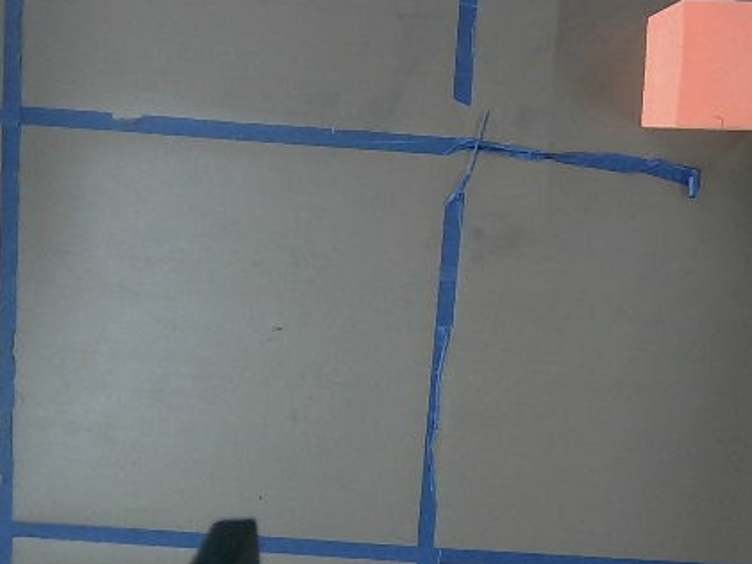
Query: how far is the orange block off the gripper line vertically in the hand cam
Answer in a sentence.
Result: On the wrist cam picture, the orange block is away from where the fingers aim, vertically, by 117 mm up.
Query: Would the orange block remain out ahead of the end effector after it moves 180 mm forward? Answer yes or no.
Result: yes
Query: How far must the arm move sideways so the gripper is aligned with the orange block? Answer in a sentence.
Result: Laterally, the orange block lies away from the gripper tips by 119 mm to the right.
